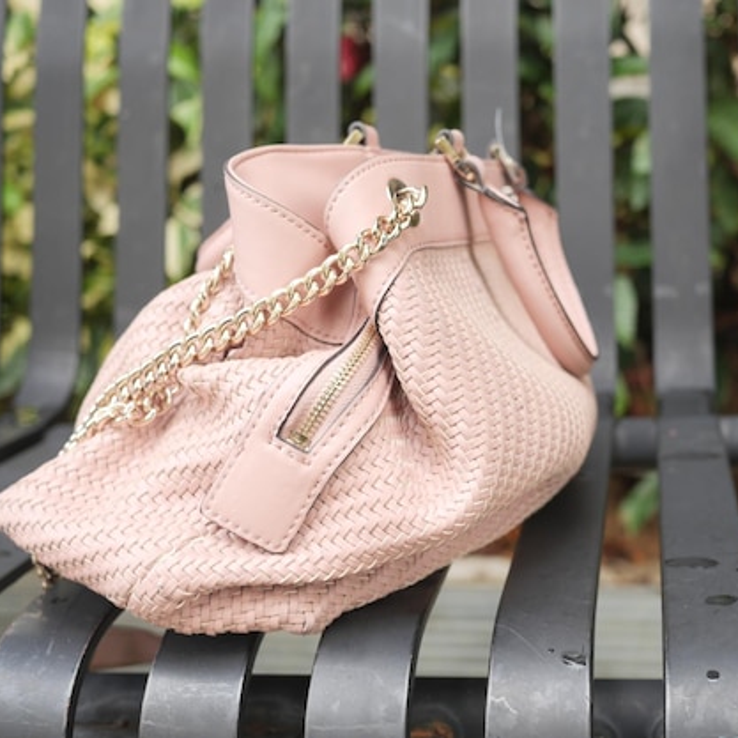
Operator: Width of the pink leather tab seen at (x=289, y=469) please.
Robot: Roughly 5 cm.
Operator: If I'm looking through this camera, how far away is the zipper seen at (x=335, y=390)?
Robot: Roughly 111 cm.
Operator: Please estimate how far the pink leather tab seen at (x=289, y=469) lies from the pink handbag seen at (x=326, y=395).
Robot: Roughly 5 cm.
